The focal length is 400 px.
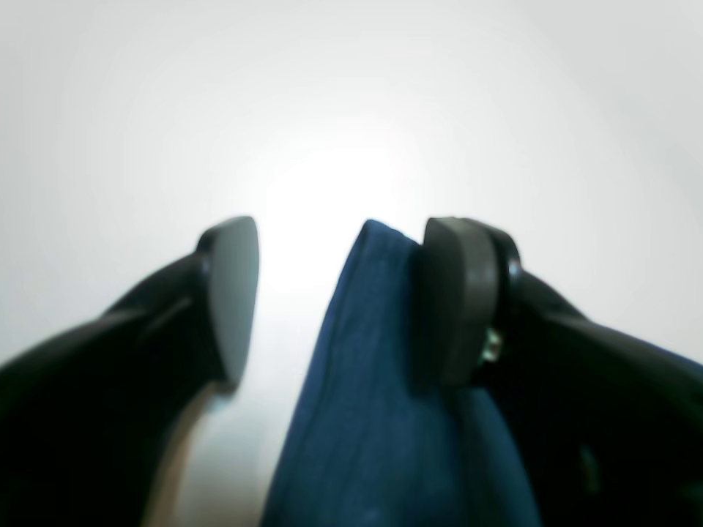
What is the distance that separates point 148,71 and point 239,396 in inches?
4.63

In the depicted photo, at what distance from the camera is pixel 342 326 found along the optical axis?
0.379 feet

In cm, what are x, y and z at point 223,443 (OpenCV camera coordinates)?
(-3.7, 5.2, 11.3)

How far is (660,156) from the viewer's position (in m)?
0.15

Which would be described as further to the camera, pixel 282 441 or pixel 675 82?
pixel 675 82

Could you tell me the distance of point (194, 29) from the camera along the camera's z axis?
0.15m

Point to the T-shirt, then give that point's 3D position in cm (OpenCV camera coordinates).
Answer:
(373, 382), at (0.6, 3.4, 11.2)

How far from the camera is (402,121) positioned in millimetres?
147

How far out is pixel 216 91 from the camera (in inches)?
5.58

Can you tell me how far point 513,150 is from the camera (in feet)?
0.49

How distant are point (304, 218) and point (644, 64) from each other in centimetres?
15.7

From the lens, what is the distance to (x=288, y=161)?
138mm

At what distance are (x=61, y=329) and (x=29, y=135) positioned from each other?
6.7 cm

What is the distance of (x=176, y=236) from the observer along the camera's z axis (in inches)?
5.00

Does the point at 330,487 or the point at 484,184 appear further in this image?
the point at 484,184

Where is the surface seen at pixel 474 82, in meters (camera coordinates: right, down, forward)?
(0.047, -0.070, 0.155)

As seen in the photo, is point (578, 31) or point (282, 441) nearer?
point (282, 441)

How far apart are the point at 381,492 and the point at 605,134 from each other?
152 mm
